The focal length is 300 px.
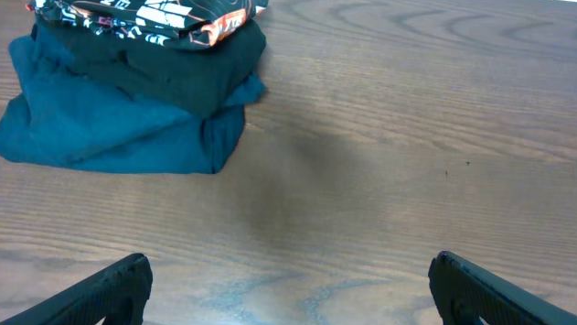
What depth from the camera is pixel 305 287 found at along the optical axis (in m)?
0.34

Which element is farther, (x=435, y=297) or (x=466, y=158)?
(x=466, y=158)

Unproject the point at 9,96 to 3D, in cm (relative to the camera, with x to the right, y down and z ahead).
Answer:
(-39.1, -9.2, 41.8)

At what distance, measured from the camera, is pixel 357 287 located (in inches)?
13.39

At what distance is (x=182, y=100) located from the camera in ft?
1.07

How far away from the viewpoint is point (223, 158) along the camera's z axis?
0.38 m

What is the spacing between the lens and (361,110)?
437 mm

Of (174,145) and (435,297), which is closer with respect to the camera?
(435,297)

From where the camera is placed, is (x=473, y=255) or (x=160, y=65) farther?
(x=473, y=255)

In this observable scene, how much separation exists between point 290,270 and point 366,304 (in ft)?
0.31

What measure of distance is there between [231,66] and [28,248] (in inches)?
12.34

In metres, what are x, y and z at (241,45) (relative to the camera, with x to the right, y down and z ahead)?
(-0.055, -0.137, 0.349)

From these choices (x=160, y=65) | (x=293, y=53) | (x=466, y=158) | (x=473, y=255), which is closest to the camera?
(x=160, y=65)

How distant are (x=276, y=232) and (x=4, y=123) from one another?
0.34m

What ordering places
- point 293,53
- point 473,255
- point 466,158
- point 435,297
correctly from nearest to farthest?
point 435,297 < point 473,255 < point 466,158 < point 293,53

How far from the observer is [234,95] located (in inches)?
14.56

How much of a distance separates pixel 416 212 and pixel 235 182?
236 millimetres

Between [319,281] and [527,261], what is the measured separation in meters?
0.26

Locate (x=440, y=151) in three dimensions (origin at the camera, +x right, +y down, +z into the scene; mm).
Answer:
(214, -15, 415)

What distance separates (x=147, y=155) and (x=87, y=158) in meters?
0.07

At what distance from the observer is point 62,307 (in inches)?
2.42

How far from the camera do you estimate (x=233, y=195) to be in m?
0.38

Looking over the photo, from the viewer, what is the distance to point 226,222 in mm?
363
